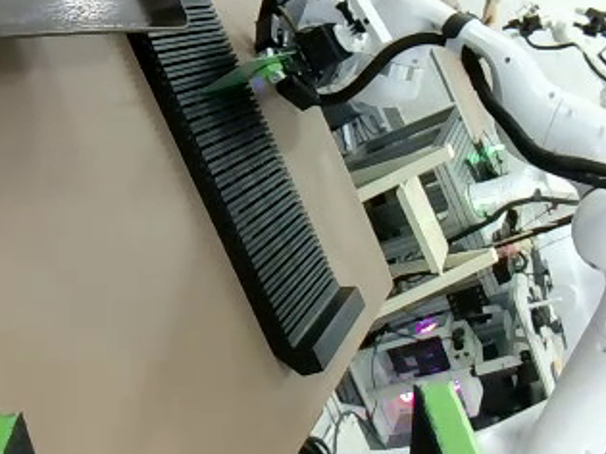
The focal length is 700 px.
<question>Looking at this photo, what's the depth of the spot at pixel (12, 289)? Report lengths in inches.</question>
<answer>18.3 inches</answer>
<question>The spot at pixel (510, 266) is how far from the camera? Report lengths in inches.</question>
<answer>103.4 inches</answer>
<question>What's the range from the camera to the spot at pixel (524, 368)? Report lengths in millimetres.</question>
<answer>2776 millimetres</answer>
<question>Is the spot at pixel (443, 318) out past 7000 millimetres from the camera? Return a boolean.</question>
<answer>false</answer>
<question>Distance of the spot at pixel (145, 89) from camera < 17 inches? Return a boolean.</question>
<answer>false</answer>
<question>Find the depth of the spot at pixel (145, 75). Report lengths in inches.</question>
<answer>27.7 inches</answer>
